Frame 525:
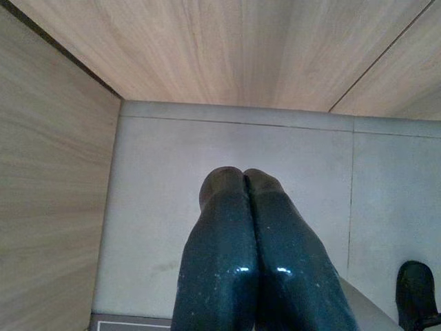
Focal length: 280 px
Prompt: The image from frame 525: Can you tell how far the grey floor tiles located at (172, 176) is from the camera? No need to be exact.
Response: 69 centimeters

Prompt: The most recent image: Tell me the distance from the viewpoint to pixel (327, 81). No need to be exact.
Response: 49 centimeters

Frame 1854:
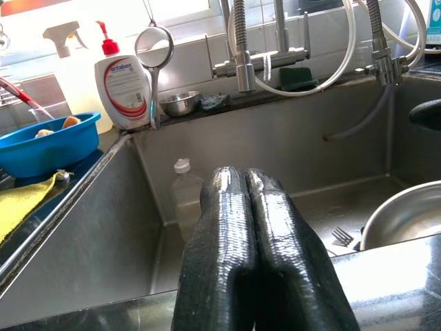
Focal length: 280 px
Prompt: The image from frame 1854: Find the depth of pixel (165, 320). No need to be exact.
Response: 13 centimeters

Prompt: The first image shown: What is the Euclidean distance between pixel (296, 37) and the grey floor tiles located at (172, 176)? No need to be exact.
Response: 44 centimeters

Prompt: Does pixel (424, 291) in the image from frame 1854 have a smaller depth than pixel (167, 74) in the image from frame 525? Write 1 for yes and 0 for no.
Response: 1

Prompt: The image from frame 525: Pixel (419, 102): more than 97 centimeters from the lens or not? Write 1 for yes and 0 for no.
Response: 0

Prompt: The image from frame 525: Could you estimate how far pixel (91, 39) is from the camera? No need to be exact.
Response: 41 centimeters

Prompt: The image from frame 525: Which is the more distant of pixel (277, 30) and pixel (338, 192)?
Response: pixel (338, 192)

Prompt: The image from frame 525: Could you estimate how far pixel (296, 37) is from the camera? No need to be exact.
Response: 36 centimeters

